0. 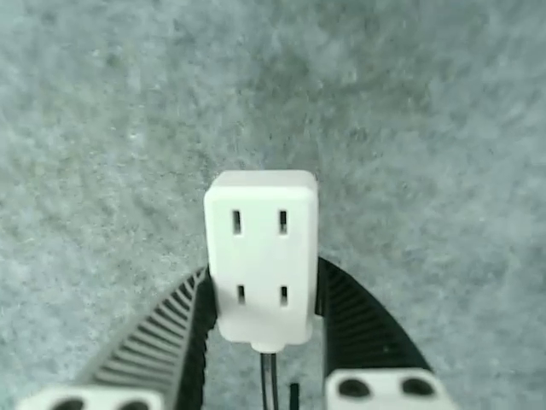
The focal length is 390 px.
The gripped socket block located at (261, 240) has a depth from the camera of 0.102 m.
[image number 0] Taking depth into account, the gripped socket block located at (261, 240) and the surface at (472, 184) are 0.093 m apart.
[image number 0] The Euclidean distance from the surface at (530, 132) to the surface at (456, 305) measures 0.085 m.
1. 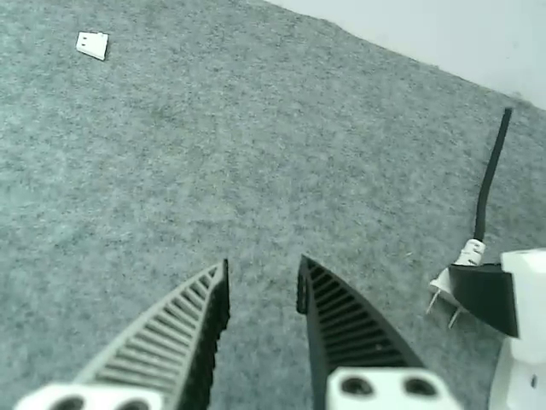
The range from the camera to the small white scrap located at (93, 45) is 0.217 m.
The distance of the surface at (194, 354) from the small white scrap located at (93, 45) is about 0.195 m.
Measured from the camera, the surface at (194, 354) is 0.088 m away.
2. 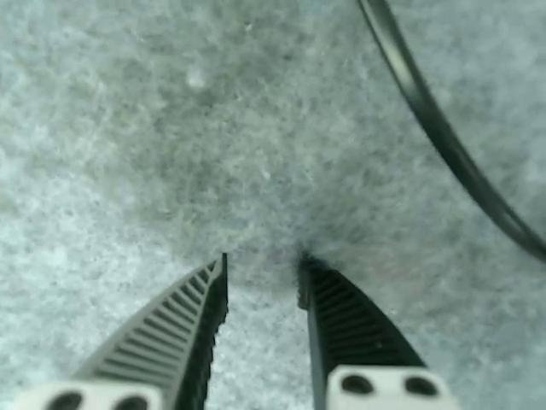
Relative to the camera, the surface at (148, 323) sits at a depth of 0.093 m.
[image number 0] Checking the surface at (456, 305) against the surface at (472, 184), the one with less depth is the surface at (472, 184).
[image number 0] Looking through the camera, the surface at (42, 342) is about 0.209 m away.
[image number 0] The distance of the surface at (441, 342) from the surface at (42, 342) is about 0.209 m.
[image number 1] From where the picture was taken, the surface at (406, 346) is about 0.088 m away.
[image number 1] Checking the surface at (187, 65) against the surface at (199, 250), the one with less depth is the surface at (199, 250).
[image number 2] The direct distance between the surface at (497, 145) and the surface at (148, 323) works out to 0.103 m.
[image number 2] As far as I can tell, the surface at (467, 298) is 0.133 m from the camera.
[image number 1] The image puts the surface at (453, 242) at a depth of 0.220 m.
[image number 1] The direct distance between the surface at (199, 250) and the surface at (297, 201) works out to 0.059 m.
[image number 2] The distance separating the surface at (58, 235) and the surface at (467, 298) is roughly 0.140 m.
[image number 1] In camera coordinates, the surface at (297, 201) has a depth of 0.210 m.
